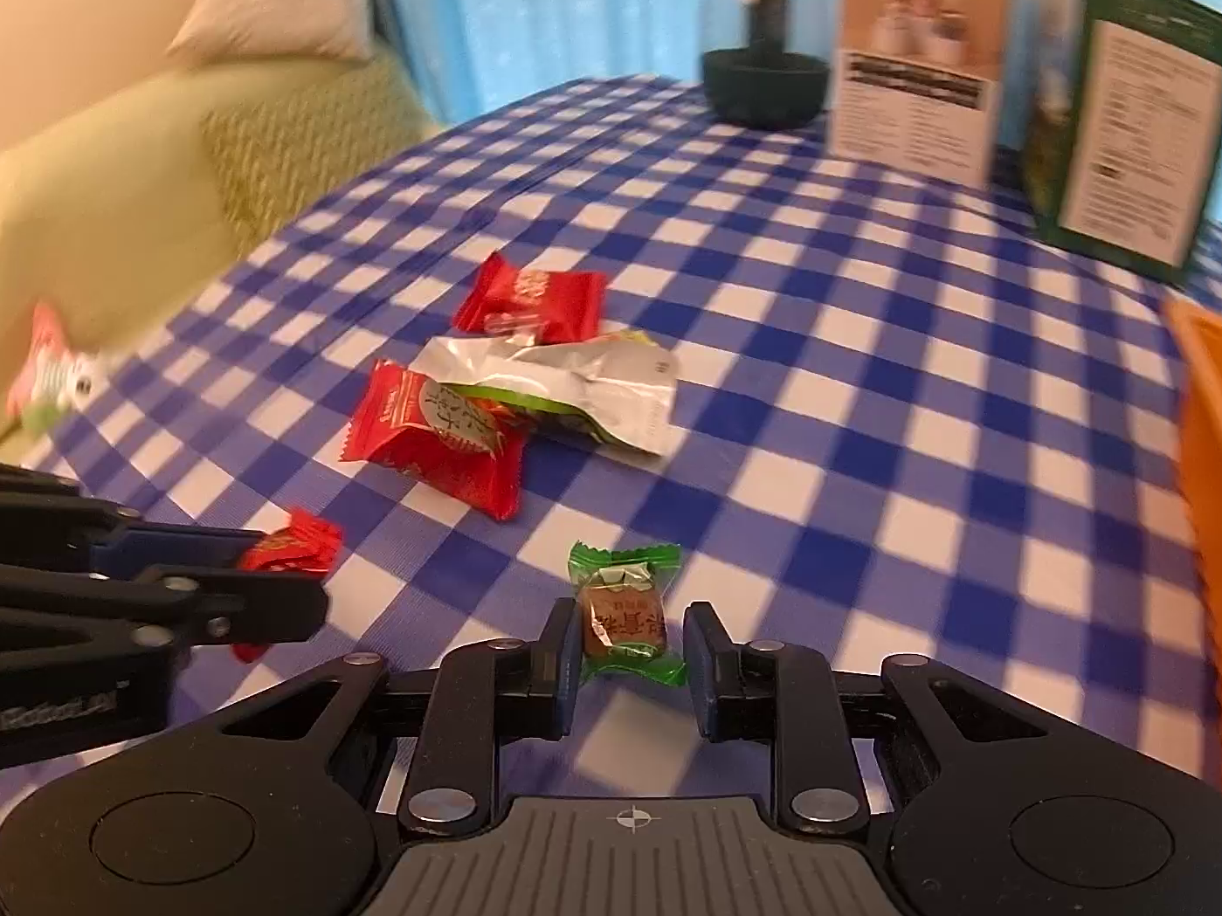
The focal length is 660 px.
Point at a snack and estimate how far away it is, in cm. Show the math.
Position in the image: (505, 299)
Endpoints: (473, 290), (599, 313)
Apparent size = sqrt((599 - 473)**2 + (313 - 290)**2) = 128 px
Actual size ~ 6.0 cm
Distance = focal length * actual size / apparent size = 660 * 6.0 / 128 = 30.9 cm
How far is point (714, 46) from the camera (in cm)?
51.0
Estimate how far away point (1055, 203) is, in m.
0.338
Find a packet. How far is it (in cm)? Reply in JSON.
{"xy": [622, 587], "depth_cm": 14.2}
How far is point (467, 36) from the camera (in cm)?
108.9
